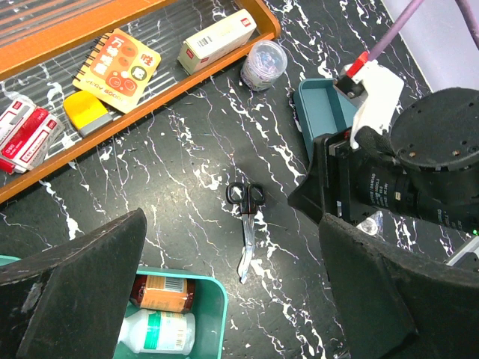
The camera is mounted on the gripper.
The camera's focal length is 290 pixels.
[request] What's the end-to-end length of the white box at (218, 41)? No need to be exact. Reply in plain English.
[reply] The physical length of the white box at (218, 41) comes to roughly 13 cm.
[request] Any idea how wide the white box at (218, 41) is? No need to be exact. Reply in plain English.
[reply] The true width of the white box at (218, 41) is 5 cm.
[request] If I'm looking through this camera, how far away is the orange notebook at (123, 67)? No need to be exact. Reply in plain English.
[reply] In camera coordinates, the orange notebook at (123, 67) has a depth of 40 cm.
[request] the depth at the white bottle at (158, 330)? No need to be exact. Reply in plain English.
[reply] The estimated depth of the white bottle at (158, 330) from the camera is 32 cm.
[request] please estimate depth for the amber bottle at (161, 294)
No need to be exact. Reply in plain English.
[reply] From the look of it, the amber bottle at (161, 294) is 33 cm from the camera.
